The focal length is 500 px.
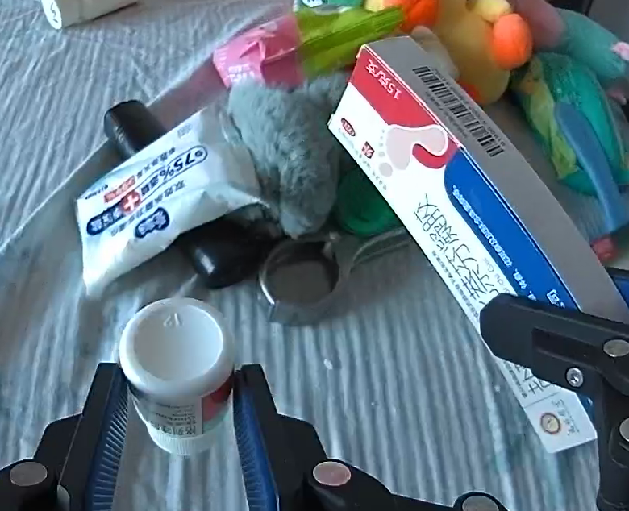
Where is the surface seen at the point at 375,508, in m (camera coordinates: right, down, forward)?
(0.012, 0.040, 0.072)

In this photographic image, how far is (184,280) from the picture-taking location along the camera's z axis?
0.271m

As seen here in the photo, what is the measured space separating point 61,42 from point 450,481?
18.82 inches

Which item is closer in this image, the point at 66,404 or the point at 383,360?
the point at 66,404

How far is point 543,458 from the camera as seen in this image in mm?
249

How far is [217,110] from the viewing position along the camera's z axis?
0.268 metres

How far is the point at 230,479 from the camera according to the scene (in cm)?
21.4

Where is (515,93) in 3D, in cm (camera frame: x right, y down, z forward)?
(20.1, -14.9, 43.4)

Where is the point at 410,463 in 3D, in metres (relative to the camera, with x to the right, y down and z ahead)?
(0.054, 0.104, 0.236)

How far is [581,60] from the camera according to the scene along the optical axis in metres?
0.441

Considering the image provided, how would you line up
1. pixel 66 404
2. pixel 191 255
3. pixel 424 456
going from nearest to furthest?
pixel 66 404, pixel 424 456, pixel 191 255

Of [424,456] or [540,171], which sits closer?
[424,456]

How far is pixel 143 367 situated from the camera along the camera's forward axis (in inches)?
4.14

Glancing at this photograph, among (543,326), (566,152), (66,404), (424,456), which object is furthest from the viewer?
(566,152)

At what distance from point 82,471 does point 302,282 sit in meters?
0.216

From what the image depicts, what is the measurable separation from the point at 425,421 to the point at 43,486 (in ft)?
0.714

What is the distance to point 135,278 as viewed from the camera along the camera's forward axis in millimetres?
266

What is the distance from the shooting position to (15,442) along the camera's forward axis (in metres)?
0.198

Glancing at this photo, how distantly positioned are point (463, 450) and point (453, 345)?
0.062 meters

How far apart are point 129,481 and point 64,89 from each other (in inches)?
12.45

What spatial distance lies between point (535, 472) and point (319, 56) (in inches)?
10.54

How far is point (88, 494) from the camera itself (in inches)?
2.74

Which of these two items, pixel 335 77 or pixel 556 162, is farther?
pixel 556 162
